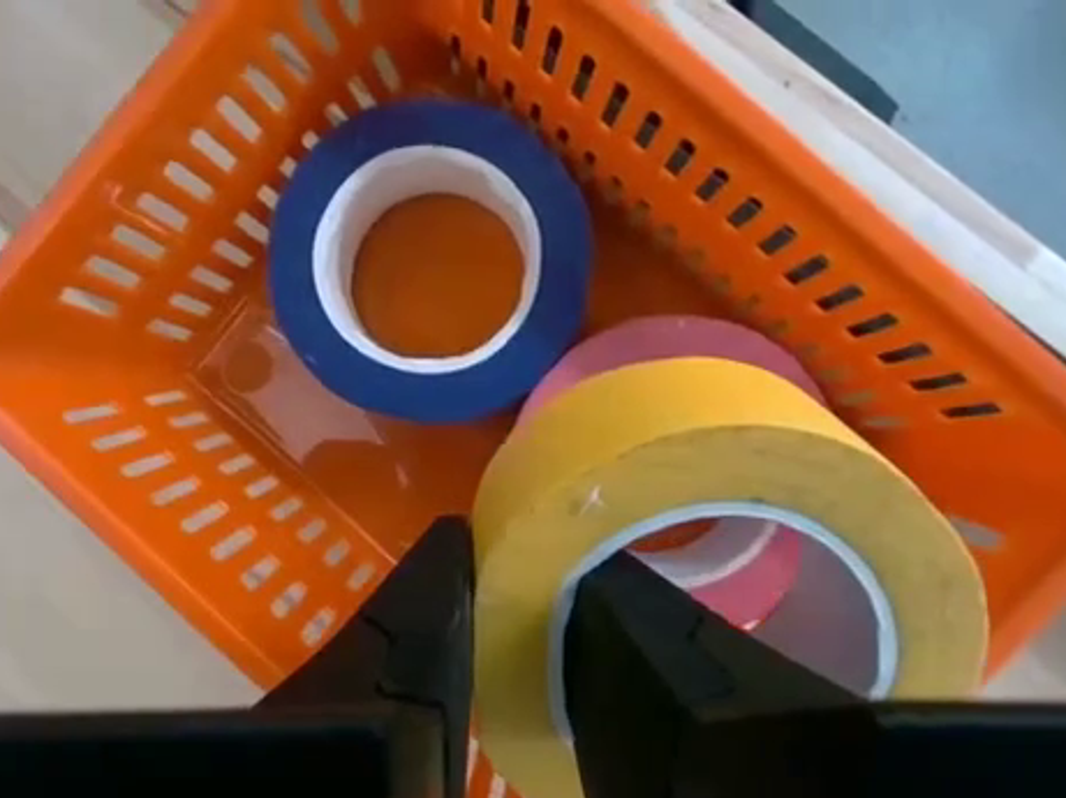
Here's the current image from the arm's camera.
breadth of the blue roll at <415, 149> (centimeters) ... 6.1
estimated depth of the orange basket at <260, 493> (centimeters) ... 15.4
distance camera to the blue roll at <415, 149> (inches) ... 5.6
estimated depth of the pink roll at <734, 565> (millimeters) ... 108
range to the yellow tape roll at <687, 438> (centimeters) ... 7.9
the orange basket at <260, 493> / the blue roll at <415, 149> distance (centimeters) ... 7.5
